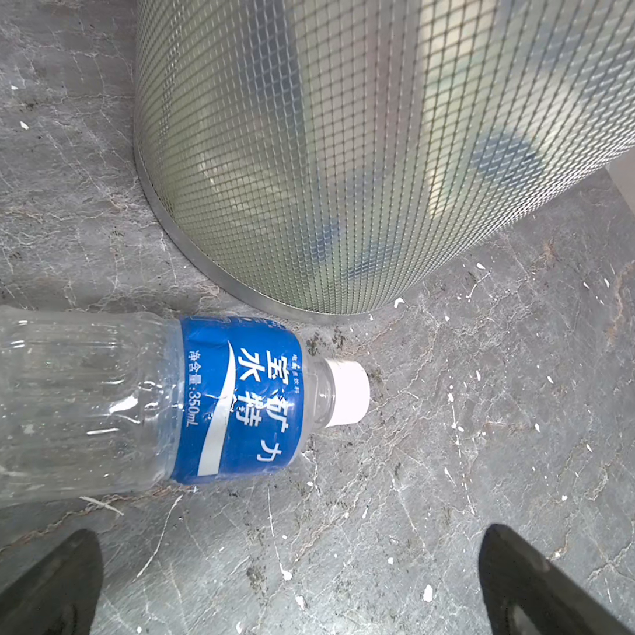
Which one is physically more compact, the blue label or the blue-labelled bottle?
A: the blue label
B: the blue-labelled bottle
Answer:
A
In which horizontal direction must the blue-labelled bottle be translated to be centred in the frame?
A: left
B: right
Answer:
B
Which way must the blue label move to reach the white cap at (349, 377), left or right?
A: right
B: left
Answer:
A
